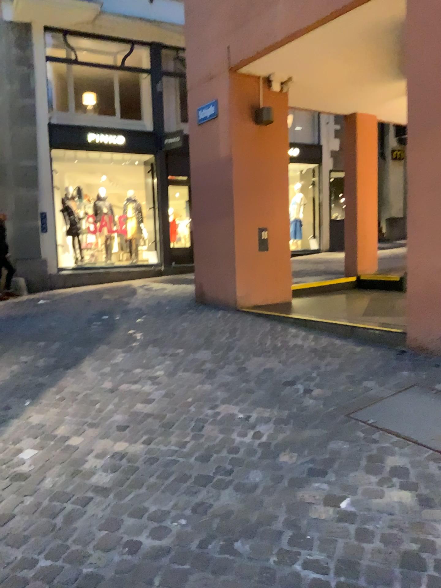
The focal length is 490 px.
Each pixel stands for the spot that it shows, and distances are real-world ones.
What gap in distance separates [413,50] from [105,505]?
3883 mm

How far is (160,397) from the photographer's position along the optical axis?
341cm

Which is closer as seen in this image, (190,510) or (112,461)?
(190,510)

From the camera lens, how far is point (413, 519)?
6.41 ft

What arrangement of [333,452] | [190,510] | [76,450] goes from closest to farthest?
1. [190,510]
2. [333,452]
3. [76,450]

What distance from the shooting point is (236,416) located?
3037 mm

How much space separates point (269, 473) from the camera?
2.37 metres

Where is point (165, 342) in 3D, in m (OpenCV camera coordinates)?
(-0.53, 0.53, 4.75)

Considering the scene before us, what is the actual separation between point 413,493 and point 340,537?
451 mm

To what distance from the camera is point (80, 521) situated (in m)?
2.11

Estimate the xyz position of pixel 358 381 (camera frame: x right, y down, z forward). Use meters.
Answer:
(0.98, 0.66, 3.44)

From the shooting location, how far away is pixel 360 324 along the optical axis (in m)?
4.46

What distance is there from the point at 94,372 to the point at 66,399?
56 centimetres

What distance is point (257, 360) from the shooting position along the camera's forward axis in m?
4.04

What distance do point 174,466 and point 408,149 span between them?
302 centimetres

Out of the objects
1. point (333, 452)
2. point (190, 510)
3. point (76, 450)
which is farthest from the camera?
point (76, 450)

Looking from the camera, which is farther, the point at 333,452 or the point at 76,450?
the point at 76,450

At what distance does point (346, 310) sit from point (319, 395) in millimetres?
1772

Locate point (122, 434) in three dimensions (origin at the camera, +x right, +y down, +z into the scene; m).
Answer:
(-0.58, 0.87, 2.90)

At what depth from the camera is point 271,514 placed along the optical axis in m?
2.05

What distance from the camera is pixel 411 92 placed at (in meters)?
3.90

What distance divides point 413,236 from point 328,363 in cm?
118
